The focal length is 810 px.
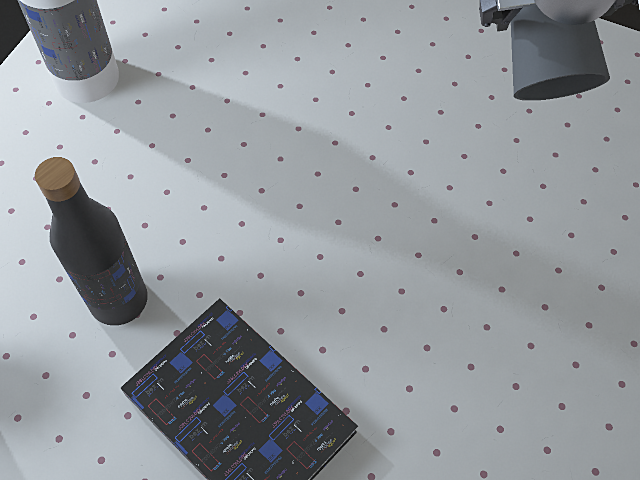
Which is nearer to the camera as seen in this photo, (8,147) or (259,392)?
(259,392)

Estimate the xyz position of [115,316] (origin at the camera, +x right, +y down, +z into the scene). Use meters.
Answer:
(-0.199, 0.074, 0.788)

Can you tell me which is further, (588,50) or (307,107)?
(307,107)

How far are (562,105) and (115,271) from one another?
54.7 centimetres

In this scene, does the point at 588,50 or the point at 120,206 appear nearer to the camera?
the point at 588,50

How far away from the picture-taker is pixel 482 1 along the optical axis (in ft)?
1.976

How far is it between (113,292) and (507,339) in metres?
0.384

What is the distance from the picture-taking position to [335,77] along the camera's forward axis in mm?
960

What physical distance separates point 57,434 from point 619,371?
540mm

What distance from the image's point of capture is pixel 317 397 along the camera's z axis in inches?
29.60

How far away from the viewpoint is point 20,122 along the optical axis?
0.924m

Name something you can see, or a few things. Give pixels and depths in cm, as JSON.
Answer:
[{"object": "bottle", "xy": [91, 246], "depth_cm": 67.7}]

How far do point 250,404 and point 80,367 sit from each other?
0.175 meters

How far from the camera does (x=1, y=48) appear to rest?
1870 millimetres

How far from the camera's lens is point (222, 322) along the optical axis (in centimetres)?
78.7

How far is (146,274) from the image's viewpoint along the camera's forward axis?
0.834 m

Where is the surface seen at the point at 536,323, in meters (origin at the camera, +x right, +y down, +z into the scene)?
(0.217, 0.084, 0.813)

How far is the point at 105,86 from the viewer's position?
3.058 feet
